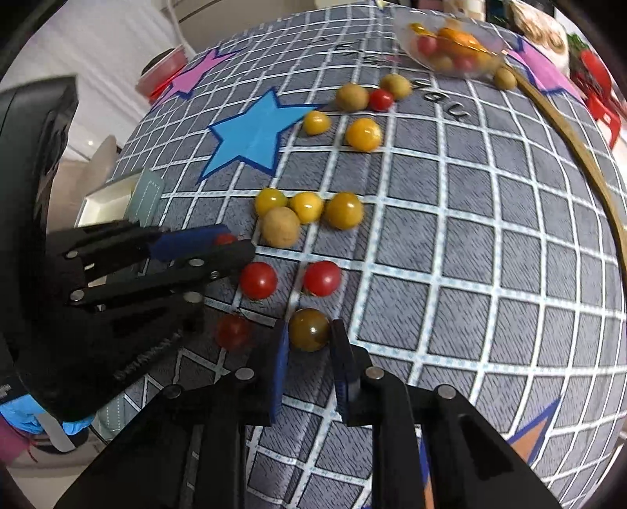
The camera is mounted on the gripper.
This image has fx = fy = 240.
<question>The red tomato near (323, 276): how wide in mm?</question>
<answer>About 20 millimetres</answer>
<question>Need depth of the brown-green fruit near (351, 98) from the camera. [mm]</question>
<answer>About 150 millimetres</answer>
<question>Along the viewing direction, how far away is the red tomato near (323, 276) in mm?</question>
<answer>About 125 millimetres</answer>
